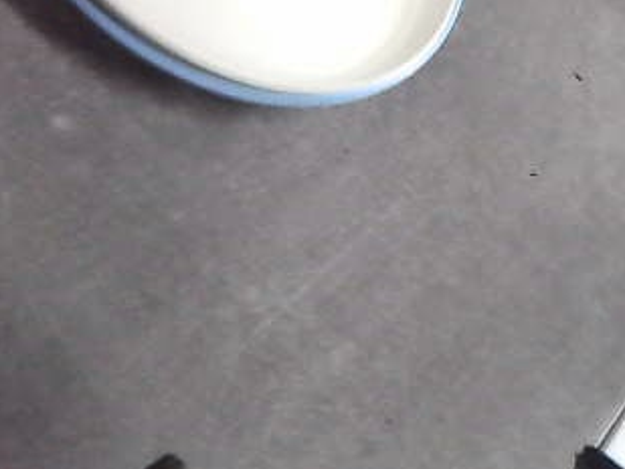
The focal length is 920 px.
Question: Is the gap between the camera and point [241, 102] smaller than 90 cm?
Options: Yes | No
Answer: Yes

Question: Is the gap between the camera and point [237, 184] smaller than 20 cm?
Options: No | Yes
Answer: No

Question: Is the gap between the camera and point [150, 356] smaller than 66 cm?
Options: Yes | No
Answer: Yes

